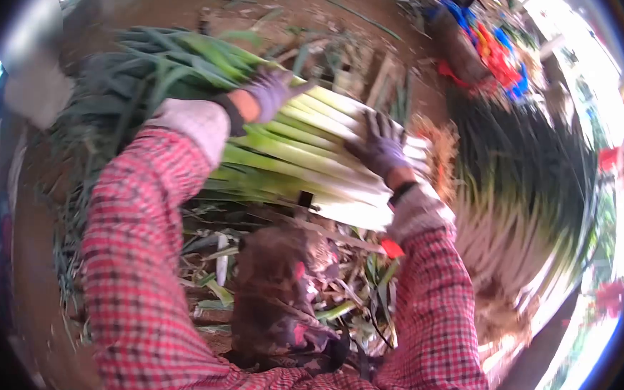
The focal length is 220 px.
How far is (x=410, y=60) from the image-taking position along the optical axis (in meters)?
0.95

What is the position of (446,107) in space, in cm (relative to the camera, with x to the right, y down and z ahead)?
(67.6, -42.8, 88.6)

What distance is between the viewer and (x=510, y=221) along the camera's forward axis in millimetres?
595

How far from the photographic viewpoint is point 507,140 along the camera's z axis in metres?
0.65

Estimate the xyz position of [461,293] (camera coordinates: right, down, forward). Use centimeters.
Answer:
(18.6, 12.4, 20.6)

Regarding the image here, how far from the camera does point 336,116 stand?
16.58 inches

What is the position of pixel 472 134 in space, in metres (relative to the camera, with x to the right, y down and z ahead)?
(0.770, -0.282, 0.814)

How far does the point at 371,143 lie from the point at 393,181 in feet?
0.36

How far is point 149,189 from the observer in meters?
0.15

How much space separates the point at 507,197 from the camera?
24.51 inches

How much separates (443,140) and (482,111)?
26.92 inches

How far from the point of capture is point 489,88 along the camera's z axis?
0.85 m

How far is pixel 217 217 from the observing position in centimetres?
70.6

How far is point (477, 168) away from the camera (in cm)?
76.2

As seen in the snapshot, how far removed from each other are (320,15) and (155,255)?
1.39m
